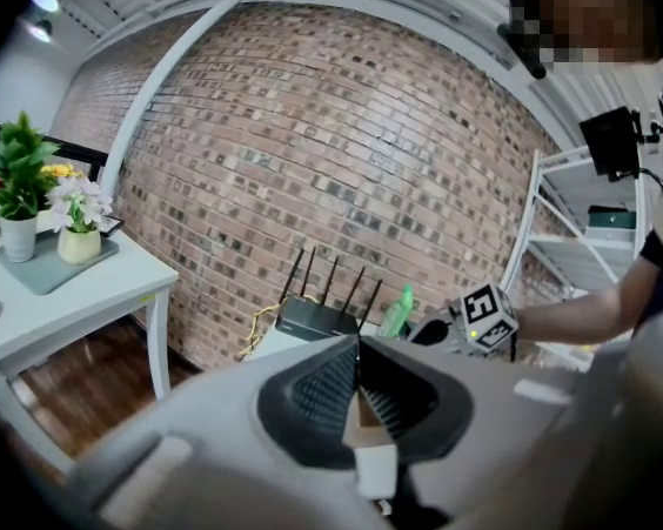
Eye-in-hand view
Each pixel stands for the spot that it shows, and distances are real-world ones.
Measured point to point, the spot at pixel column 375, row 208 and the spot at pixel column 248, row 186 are 51.6 cm apart.
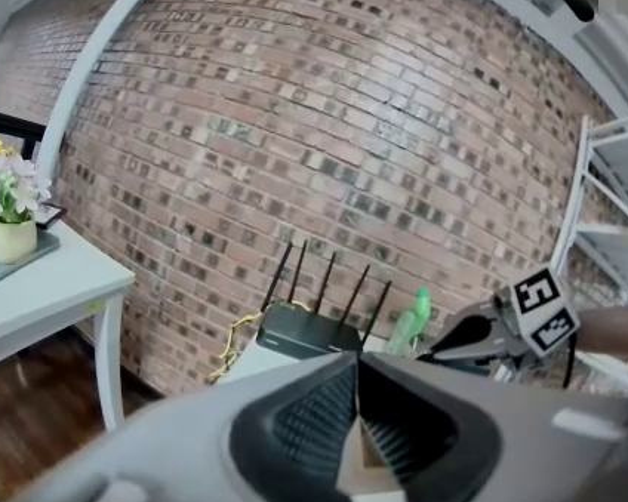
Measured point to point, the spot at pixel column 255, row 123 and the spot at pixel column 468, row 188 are 73.3 cm apart.
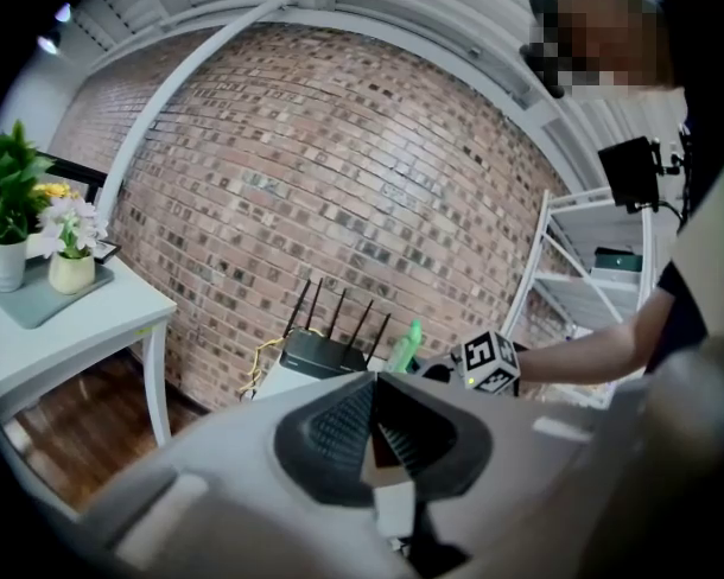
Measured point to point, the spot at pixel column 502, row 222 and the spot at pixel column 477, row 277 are 32.2 cm apart.
